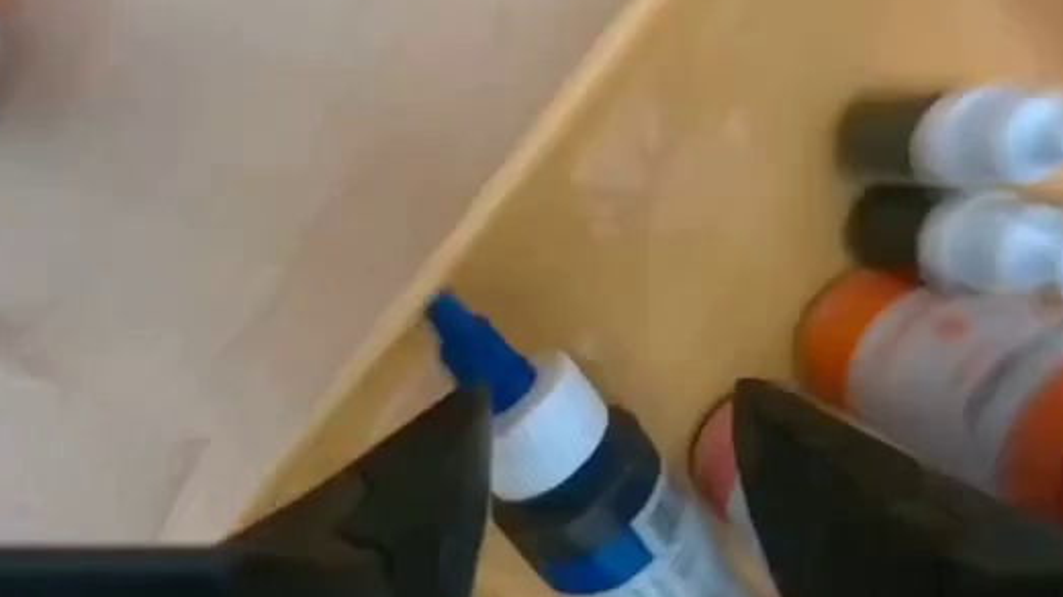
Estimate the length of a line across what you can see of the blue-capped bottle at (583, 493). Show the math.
Physical span ≈ 2.9 cm
Endpoints: (516, 543), (650, 446)
Span in pixels = √((650 − 516)² + (543 − 446)²) = 165 px
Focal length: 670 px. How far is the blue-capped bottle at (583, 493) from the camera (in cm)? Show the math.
Depth = focal length × physical span ÷ span in pixels = 670 × 2.9 ÷ 165 = 11.8 cm
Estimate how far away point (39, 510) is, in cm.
13.5
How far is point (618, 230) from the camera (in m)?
0.143
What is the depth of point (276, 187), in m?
0.129
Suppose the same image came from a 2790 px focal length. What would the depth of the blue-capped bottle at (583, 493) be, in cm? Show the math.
Depth = focal length × physical span ÷ span in pixels = 2790 × 2.9 ÷ 165 = 49.0 cm
